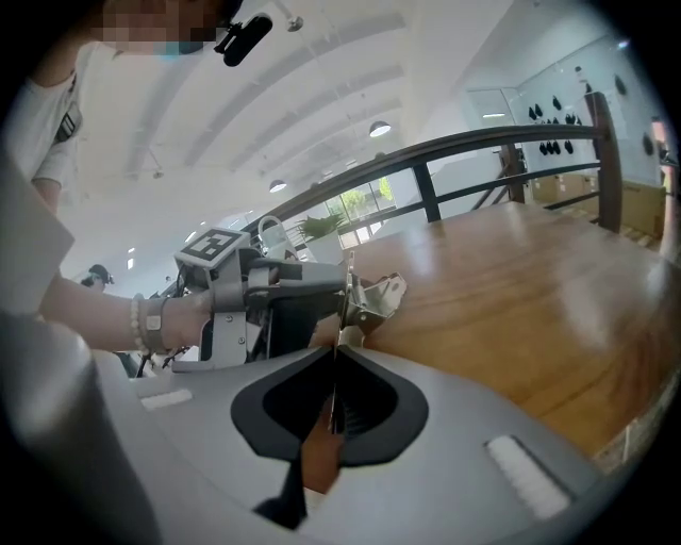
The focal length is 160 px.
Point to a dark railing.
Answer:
(480, 142)

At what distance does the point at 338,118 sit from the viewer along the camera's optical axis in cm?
340.6

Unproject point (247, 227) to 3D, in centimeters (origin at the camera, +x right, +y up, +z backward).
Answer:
(-52.1, 24.1, -84.7)

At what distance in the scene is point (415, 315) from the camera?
181 millimetres

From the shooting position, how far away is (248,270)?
15.3 cm

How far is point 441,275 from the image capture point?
0.227m

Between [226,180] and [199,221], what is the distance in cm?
150.8

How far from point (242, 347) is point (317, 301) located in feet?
0.274

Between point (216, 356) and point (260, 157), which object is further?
point (260, 157)

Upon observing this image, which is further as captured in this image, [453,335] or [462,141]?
[462,141]

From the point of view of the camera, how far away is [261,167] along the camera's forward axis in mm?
4510

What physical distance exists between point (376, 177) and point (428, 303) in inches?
23.09

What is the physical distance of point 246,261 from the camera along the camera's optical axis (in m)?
0.152

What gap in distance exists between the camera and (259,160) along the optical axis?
4.116m

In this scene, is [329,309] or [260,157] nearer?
[329,309]

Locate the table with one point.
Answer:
(512, 310)

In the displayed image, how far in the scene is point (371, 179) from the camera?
60.4 centimetres

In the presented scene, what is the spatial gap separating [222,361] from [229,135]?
15.507ft

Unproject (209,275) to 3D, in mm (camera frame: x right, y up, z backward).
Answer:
(-111, -5, -118)
